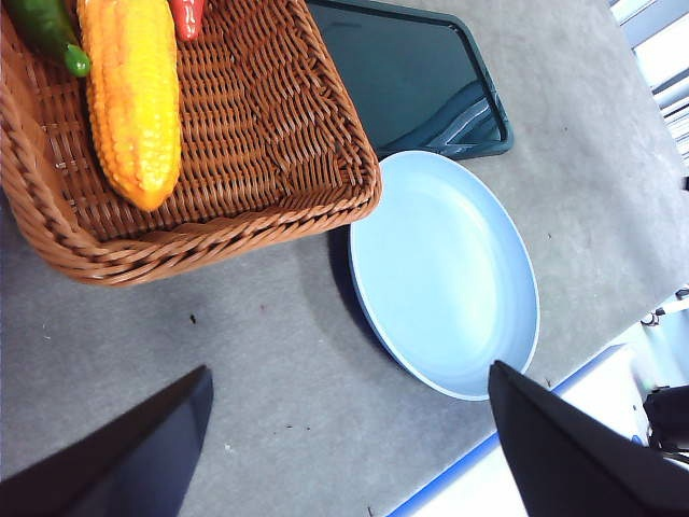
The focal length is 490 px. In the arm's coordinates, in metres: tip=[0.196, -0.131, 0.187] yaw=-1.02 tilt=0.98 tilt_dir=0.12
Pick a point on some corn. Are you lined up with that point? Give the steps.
Corn: at (131, 95)
Spot straight below the gripper: (178, 453)
Gap right in the image ≈ -0.065 m
Gap up in the image ≈ 0.152 m
Image right, in the arm's axes = (cos(yaw), sin(yaw)) = (cos(-1.02), sin(-1.02)) = (0.523, -0.852)
Image up, in the arm's axes = (-sin(yaw), cos(yaw)) = (0.852, 0.523)
Move = gap right × image right + gap up × image up = -0.065 × (0.523, -0.852) + 0.152 × (0.852, 0.523) = (0.096, 0.135) m
Goal = tip + move = (0.196, -0.131) + (0.096, 0.135) = (0.292, 0.004) m
Distance to move = √(0.096² + 0.135²) = 0.166 m
Lined up (within 0.02 m)? 0.166 ≥ 0.02, so no
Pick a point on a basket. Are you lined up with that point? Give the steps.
Basket: at (270, 193)
Spot straight below the gripper: (178, 453)
Gap right in the image ≈ 0.028 m
Gap up in the image ≈ 0.158 m
Image right, in the arm's axes = (cos(yaw), sin(yaw)) = (cos(-1.02), sin(-1.02)) = (0.523, -0.852)
Image up, in the arm's axes = (-sin(yaw), cos(yaw)) = (0.852, 0.523)
Move = gap right × image right + gap up × image up = 0.028 × (0.523, -0.852) + 0.158 × (0.852, 0.523) = (0.149, 0.059) m
Goal = tip + move = (0.196, -0.131) + (0.149, 0.059) = (0.345, -0.072) m
Distance to move = √(0.149² + 0.059²) = 0.160 m
Lined up (within 0.02 m)? 0.160 ≥ 0.02, so no
